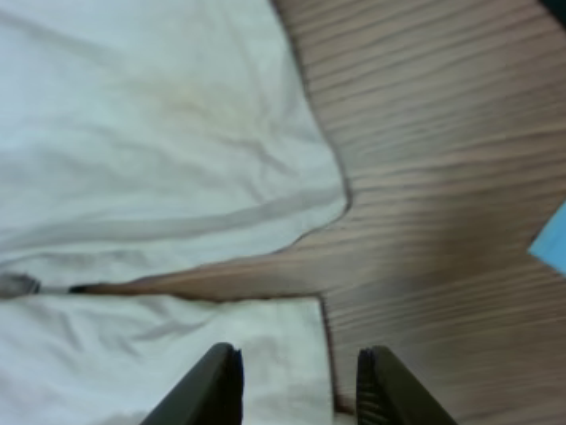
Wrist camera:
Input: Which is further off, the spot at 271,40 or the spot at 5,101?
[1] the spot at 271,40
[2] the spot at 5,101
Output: 2
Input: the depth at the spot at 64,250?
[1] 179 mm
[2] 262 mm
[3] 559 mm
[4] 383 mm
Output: 4
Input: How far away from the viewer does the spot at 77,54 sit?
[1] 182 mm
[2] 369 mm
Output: 2
